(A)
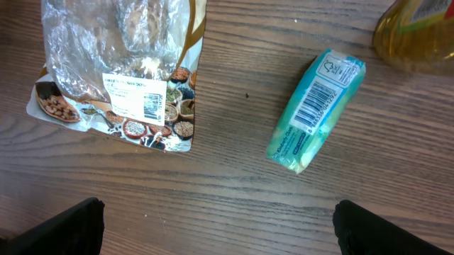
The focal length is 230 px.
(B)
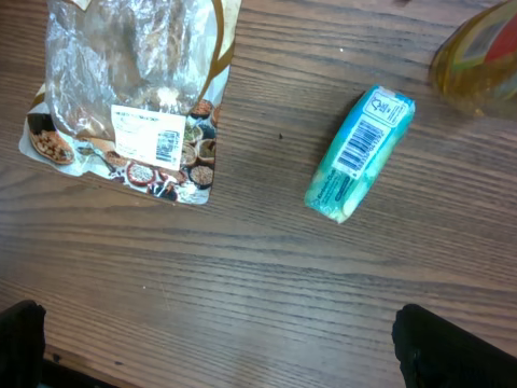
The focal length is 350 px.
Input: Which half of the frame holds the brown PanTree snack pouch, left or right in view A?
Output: Left.
